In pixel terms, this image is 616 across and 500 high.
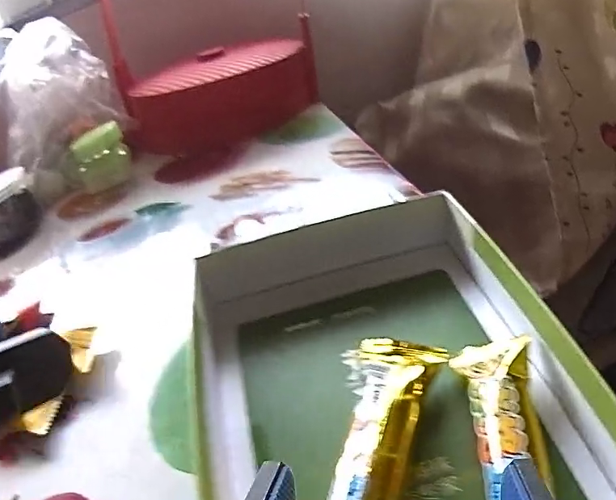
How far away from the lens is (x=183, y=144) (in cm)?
51.9

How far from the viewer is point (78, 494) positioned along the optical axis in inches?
7.80

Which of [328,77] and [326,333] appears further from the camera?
[328,77]

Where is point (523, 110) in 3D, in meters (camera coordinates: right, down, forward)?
(0.267, -0.191, 0.582)

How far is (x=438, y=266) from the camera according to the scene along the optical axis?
27.2 cm

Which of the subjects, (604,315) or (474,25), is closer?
(604,315)

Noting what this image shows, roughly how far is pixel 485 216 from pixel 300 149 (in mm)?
293

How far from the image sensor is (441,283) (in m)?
0.261

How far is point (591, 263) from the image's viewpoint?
58.7 centimetres

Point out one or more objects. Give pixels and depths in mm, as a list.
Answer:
- open green-and-white box (314, 245): 278 mm
- curtain (556, 36): 533 mm

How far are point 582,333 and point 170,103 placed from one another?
1.962ft

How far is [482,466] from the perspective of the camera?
16.8cm

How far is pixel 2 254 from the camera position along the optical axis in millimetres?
441

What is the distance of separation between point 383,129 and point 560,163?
267 millimetres

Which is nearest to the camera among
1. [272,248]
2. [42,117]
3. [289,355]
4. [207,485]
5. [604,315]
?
[207,485]

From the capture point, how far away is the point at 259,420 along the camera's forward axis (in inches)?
8.35

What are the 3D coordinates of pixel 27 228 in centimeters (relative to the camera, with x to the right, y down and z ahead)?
(-29.2, -3.4, 46.0)

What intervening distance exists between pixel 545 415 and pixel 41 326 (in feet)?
1.026
